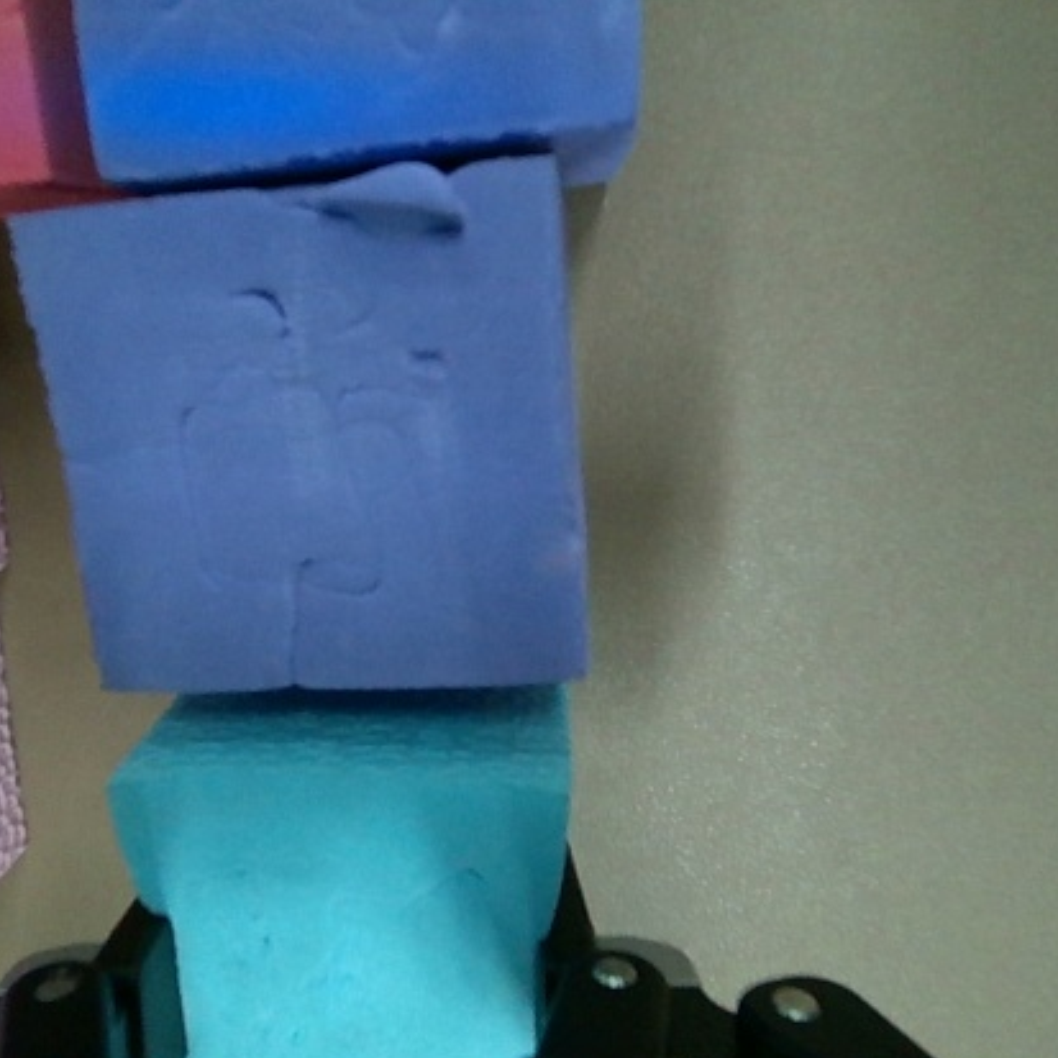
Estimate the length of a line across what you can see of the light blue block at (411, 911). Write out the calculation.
Actual size ≈ 5.3 cm
Edges: (152, 911), (552, 911)
Apparent size = 552 − 152 = 400 px
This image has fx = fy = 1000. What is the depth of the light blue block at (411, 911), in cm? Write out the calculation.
Distance from the camera = focal length × actual size ÷ apparent size = 1000 × 5.3 ÷ 400 = 13.2 cm
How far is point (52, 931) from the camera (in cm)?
21.1
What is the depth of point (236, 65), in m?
0.10
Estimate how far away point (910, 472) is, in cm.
16.6
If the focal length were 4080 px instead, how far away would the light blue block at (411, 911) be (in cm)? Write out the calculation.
Distance from the camera = focal length × actual size ÷ apparent size = 4080 × 5.3 ÷ 400 = 54.1 cm
